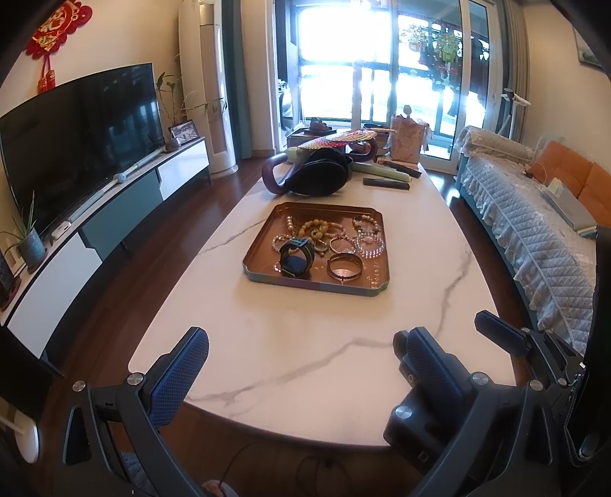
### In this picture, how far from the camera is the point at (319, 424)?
0.22 meters

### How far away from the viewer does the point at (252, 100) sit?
1.83 meters

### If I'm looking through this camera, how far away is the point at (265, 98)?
1.82 meters

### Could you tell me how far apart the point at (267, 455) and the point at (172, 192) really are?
1.49 meters

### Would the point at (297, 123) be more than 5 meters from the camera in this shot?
nope

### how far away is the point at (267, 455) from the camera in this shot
0.48 meters

